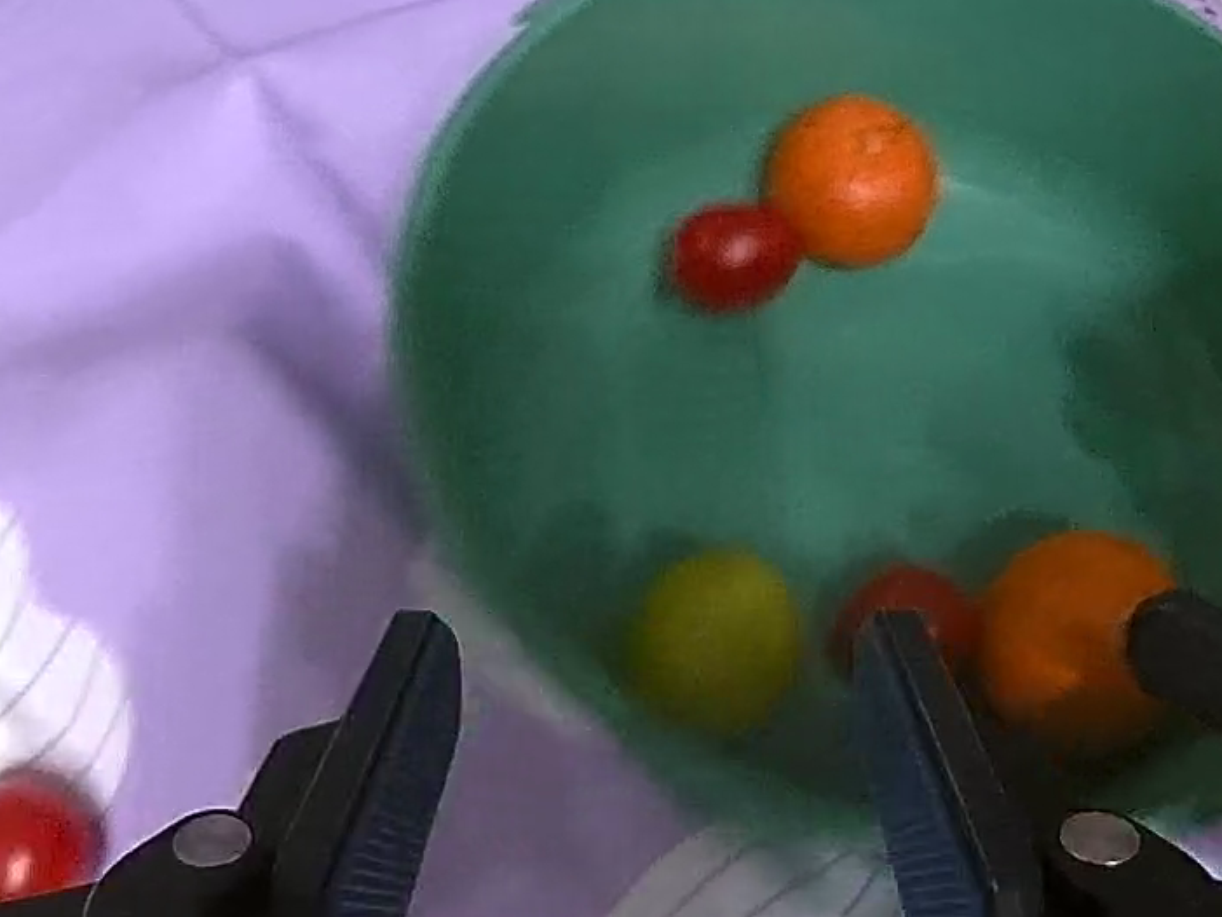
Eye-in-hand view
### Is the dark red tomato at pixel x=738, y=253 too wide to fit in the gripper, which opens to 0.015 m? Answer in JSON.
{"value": true}

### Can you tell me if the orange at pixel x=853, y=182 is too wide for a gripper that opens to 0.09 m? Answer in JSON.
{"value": false}

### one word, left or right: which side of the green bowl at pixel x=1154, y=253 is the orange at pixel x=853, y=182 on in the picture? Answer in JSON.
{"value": "left"}

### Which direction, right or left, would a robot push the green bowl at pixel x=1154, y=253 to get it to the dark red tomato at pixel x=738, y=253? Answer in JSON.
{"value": "left"}

